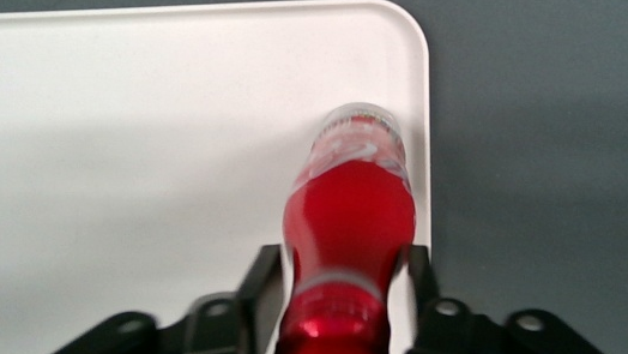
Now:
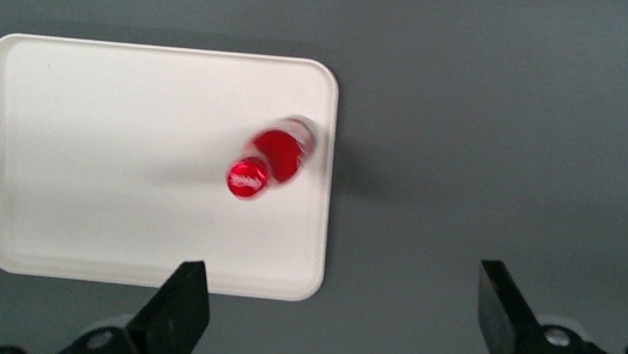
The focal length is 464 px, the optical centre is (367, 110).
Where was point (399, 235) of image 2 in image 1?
[552, 279]
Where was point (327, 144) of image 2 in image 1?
[420, 148]
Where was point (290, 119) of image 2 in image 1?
[352, 117]
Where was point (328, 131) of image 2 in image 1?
[419, 125]
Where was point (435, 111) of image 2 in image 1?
[602, 63]
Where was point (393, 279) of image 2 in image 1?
hidden
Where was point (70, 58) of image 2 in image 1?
out of view
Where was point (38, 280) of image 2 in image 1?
out of view
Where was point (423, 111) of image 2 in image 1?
[581, 66]
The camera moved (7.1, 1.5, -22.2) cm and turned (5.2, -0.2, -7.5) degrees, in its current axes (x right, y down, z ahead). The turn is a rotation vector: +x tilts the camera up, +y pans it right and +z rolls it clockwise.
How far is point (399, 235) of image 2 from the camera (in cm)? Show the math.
Match in image 1: (552, 279)
Lens distortion: small
With the camera's turn undone = (552, 279) rotated by (-5.2, 0.2, 7.5) degrees = (534, 353)
Parallax in x = 534 - 399 = 135 px
Pixels from centre = 534 - 367 = 167 px
Depth = (focal length * move right - pixels from centre * move ahead) / parallax = (464 * 7.1 - 167 * (-22.2)) / 135 = (3294.4 - (-3707.4)) / 135 = 7001.8 / 135 = 51.9 cm
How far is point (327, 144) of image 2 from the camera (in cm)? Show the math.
Match in image 1: (420, 148)
Lens distortion: small
With the camera's turn undone = (420, 148) rotated by (-5.2, 0.2, 7.5) degrees = (414, 198)
Parallax in x = 414 - 327 = 87 px
Pixels from centre = 414 - 367 = 47 px
Depth = (focal length * move right - pixels from centre * move ahead) / parallax = (464 * 7.1 - 47 * (-22.2)) / 87 = (3294.4 - (-1043.4)) / 87 = 4337.8 / 87 = 49.9 cm
